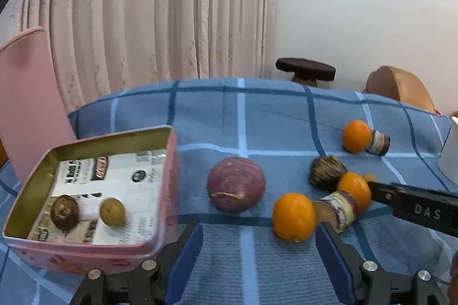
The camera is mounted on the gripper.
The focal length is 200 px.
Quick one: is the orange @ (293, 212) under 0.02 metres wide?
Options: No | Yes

No

